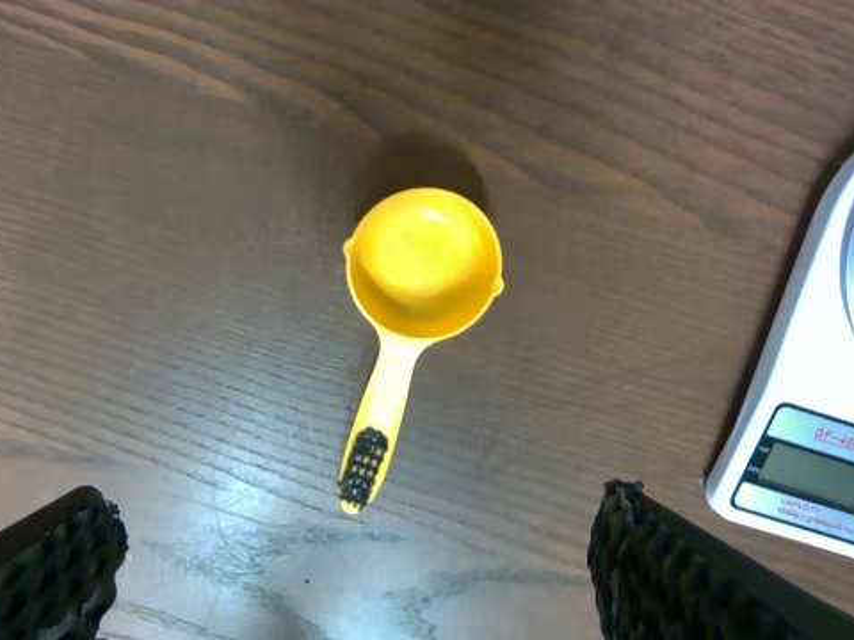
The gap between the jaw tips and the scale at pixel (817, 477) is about 277 mm.
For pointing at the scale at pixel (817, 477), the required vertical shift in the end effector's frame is down.
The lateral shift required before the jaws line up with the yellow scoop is 28 mm to the right.
